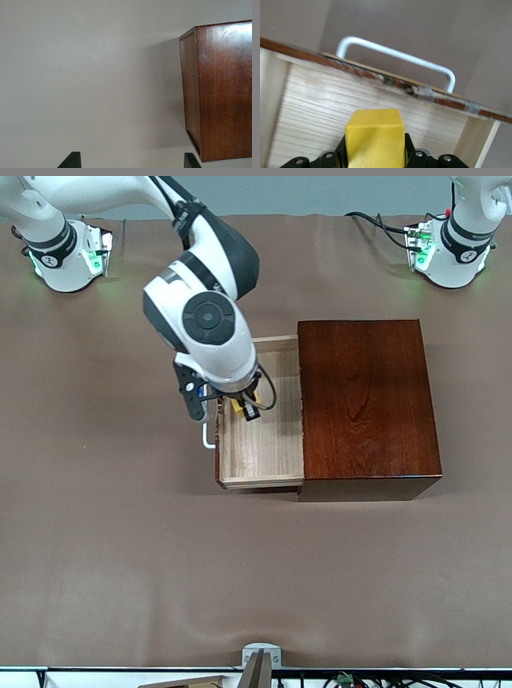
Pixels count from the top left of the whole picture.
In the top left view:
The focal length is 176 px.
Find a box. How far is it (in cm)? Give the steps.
Pixel: (237, 87)
Edges: (232, 22), (242, 157)
Size in pixels = √((242 − 232)² + (157 − 22)²) = 135 px
Physical size ≈ 33.8 cm
Distance from the camera = focal length × physical size / size in pixels = 176 × 33.8 / 135 = 44.1 cm
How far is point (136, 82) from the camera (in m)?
0.640
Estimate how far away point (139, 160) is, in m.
0.702
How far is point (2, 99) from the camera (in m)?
0.667
